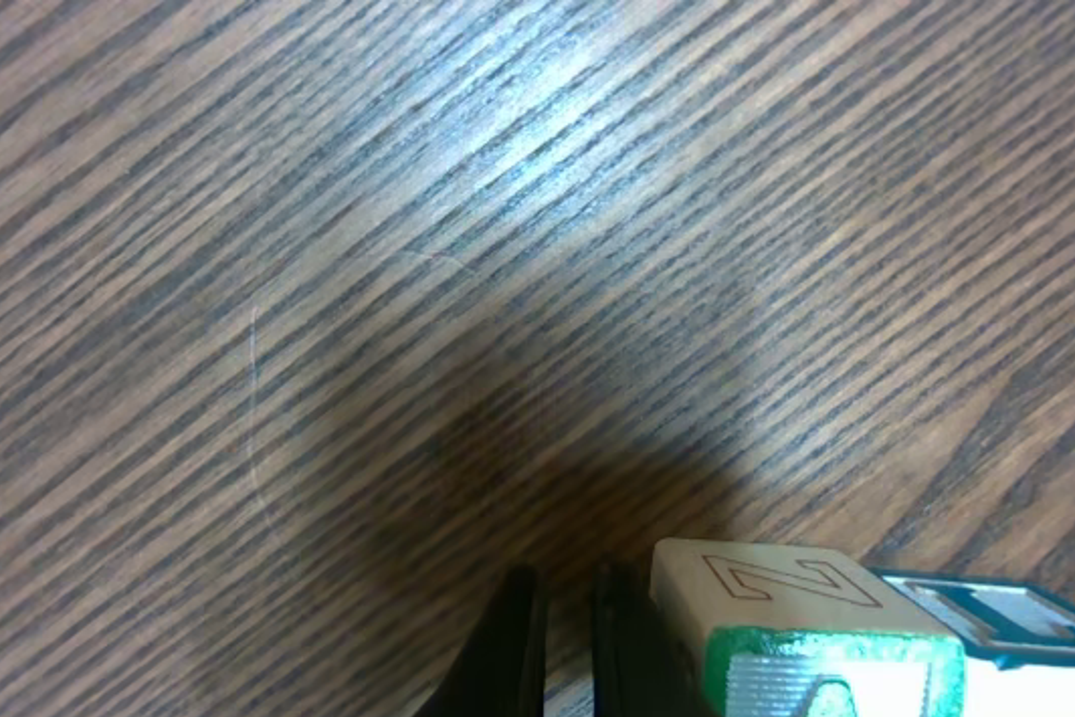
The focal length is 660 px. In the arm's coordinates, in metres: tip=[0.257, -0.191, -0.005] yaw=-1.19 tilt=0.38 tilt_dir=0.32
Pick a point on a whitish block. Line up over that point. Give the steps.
Whitish block: at (817, 653)
Going straight down, the gripper lands at: (555, 583)
Gap right in the image ≈ 0.027 m
Gap up in the image ≈ 0.005 m (measured in the arm's xy plane; from this camera angle, the point appears below the landing spot)
Image right, in the arm's axes = (cos(yaw), sin(yaw)) = (cos(-1.19), sin(-1.19)) = (0.372, -0.928)
Image up, in the arm's axes = (-sin(yaw), cos(yaw)) = (0.928, 0.372)
Move = gap right * image right + gap up * image up = 0.027 * (0.372, -0.928) + 0.005 * (0.928, 0.372) = (0.015, -0.023) m
New position = tip + move = (0.257, -0.191) + (0.015, -0.023) = (0.272, -0.214) m
Length of the move = sqrt(0.015^2 + (-0.023)^2) = 0.027 m
Already lined up (within 0.02 m)? 0.027 >= 0.02, so no
